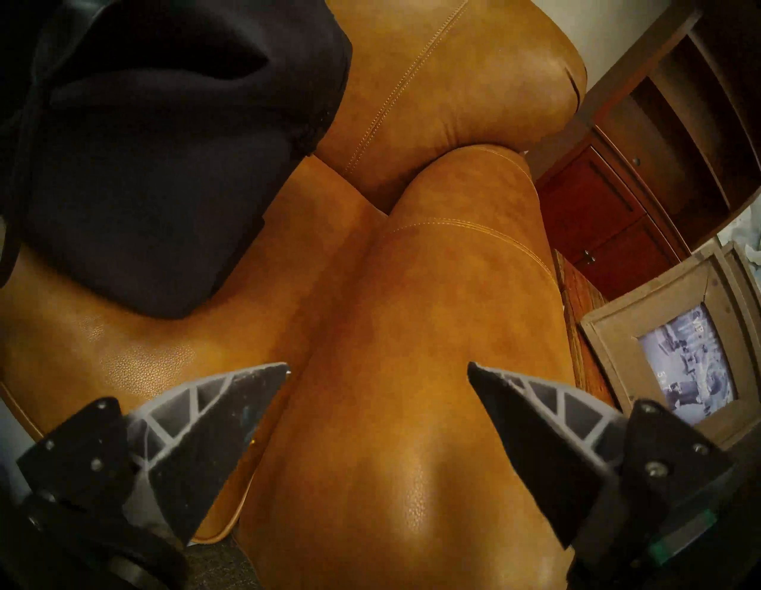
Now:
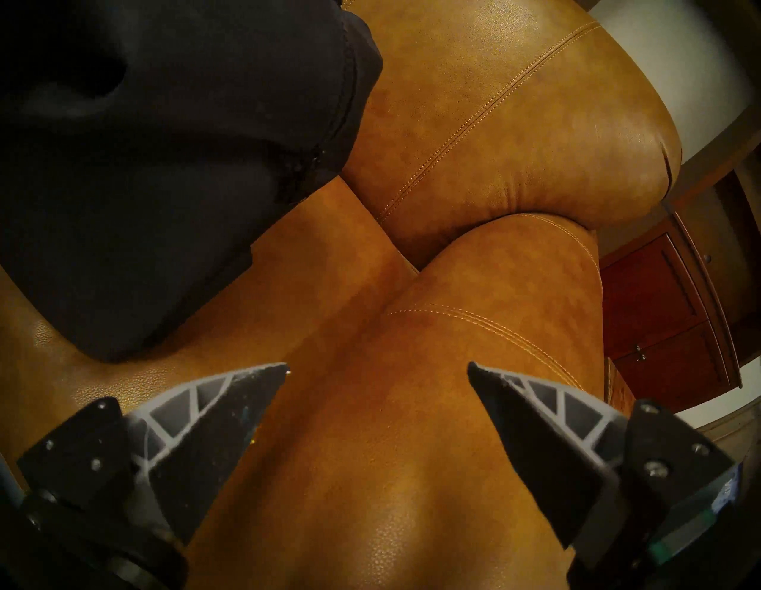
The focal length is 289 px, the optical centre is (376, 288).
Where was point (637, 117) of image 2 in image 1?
[540, 49]
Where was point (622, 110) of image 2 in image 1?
[527, 46]
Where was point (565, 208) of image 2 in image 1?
[494, 136]
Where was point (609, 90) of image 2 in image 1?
[513, 31]
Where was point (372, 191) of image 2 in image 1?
[333, 153]
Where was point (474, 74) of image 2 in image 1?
[400, 38]
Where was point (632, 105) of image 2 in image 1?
[534, 40]
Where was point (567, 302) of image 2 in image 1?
[509, 201]
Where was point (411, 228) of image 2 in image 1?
[373, 178]
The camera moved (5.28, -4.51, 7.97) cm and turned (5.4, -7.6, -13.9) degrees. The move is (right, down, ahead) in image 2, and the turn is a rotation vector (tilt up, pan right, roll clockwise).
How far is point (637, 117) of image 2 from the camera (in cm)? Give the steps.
Match in image 1: (540, 49)
Lens distortion: too large to triangulate
Depth ≈ 33.7 cm
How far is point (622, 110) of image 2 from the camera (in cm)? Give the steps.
Match in image 1: (527, 46)
Lens distortion: too large to triangulate
Depth ≈ 33.7 cm
